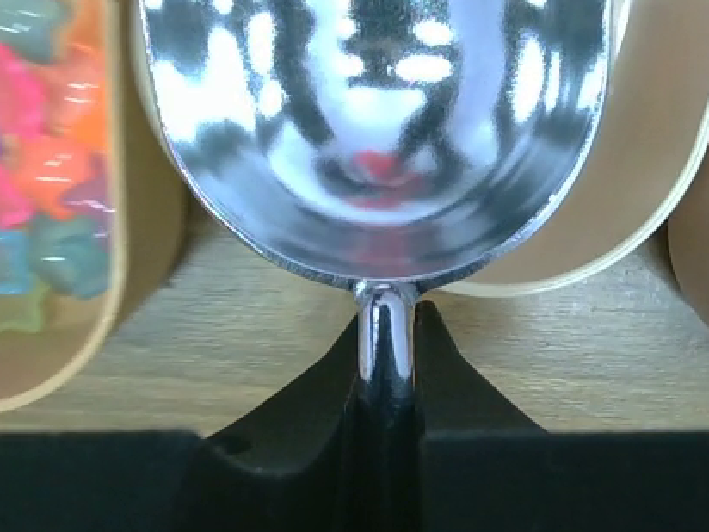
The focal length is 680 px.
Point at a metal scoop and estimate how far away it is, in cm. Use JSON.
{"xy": [370, 19], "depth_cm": 9.4}
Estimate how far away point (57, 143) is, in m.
0.152
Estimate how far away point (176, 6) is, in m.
0.093
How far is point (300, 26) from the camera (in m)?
0.094
